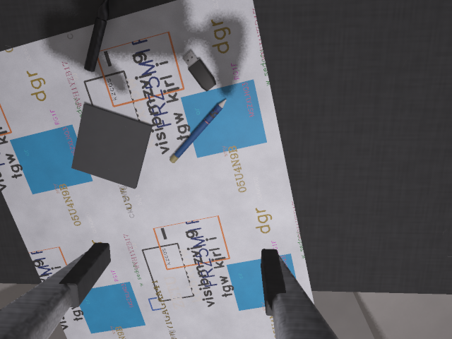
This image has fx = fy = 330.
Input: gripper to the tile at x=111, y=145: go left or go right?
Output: left
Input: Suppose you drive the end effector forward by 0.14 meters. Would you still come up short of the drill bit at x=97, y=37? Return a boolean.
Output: true
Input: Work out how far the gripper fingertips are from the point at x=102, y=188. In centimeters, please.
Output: about 27 centimeters
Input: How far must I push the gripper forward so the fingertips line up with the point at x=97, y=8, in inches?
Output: about 9 inches
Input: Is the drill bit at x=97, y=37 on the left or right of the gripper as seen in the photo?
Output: left
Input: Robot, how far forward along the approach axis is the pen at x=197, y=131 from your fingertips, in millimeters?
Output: about 212 millimeters
